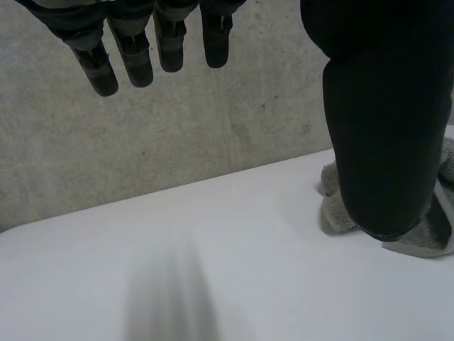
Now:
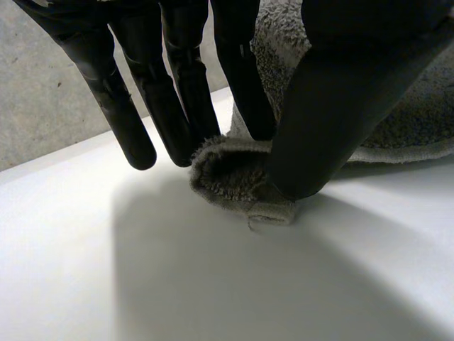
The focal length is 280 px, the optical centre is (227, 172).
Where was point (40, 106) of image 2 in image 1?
[128, 166]
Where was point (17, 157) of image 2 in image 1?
[104, 198]
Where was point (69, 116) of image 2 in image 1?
[145, 175]
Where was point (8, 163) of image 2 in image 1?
[98, 201]
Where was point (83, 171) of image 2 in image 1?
[156, 226]
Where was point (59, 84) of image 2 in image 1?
[143, 153]
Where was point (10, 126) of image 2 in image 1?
[106, 177]
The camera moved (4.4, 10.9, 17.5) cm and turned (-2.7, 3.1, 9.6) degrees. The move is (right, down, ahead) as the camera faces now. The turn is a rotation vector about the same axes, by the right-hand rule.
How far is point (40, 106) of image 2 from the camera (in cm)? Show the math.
In image 1: (128, 166)
Lens distortion: small
Corrected for the turn = (128, 166) rotated by (2.7, -3.1, -9.6) degrees = (110, 171)
Shift in x = 110 - 40 = 70 px
Pixels from centre = 110 - 227 = -117 px
Depth = (focal length * move right - pixels from centre * move ahead) / shift = (280 * 4.4 - (-117) * 17.5) / 70 = (1232 - (-2047.5)) / 70 = 3279.5 / 70 = 46.9 cm
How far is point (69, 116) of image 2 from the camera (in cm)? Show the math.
In image 1: (145, 175)
Lens distortion: small
Corrected for the turn = (145, 175) rotated by (2.7, -3.1, -9.6) degrees = (129, 177)
Shift in y = 177 - 116 = 61 px
Pixels from centre = 177 - 172 = 5 px
Depth = (focal length * move down - pixels from centre * move ahead) / shift = (280 * 10.9 - 5 * 17.5) / 61 = (3052 - 87.5) / 61 = 2964.5 / 61 = 48.6 cm
